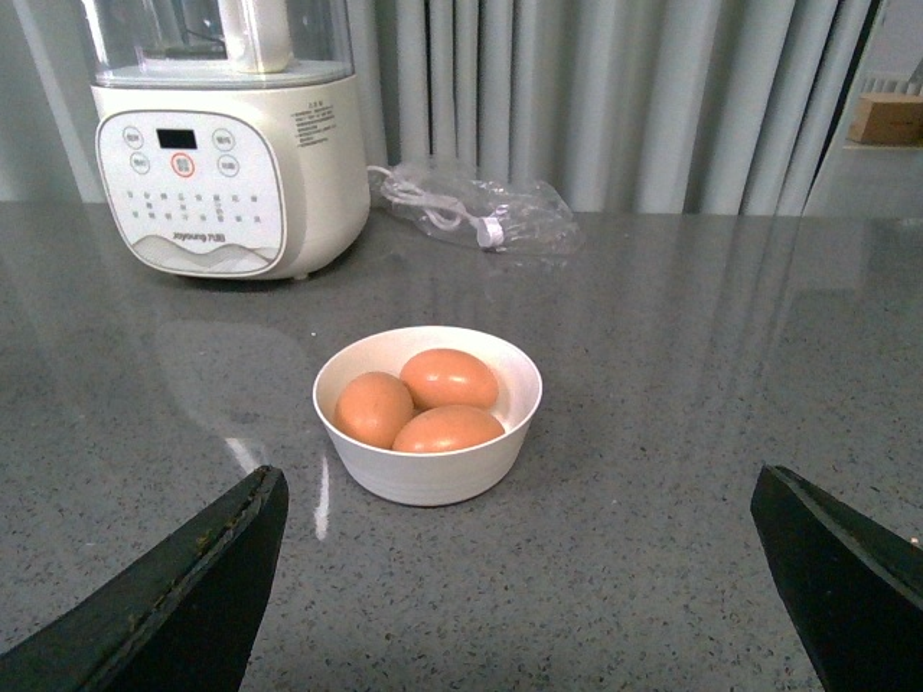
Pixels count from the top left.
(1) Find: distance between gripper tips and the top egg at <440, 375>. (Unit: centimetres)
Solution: roughly 22.4 cm
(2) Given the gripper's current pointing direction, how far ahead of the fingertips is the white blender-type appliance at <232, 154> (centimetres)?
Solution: roughly 37.4 cm
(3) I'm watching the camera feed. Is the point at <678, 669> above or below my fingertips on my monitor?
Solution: below
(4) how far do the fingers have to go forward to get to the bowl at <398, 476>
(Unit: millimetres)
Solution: roughly 126 mm
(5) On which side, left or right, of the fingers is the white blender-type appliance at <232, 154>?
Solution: left
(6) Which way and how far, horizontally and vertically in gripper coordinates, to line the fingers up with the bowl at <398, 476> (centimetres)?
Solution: 3.8 cm left, then 11.3 cm down
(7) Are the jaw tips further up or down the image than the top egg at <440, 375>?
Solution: down
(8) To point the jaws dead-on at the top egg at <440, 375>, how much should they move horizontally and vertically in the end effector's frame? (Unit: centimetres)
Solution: 2.1 cm left, then 10.3 cm down
